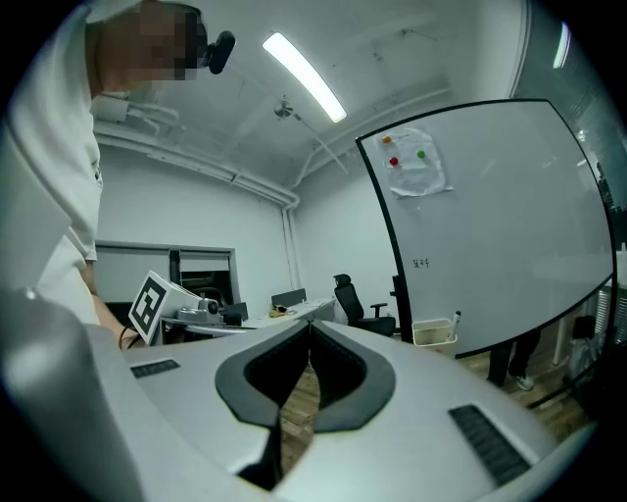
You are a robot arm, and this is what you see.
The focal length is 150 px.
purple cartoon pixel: Not in this picture
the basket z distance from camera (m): 0.3
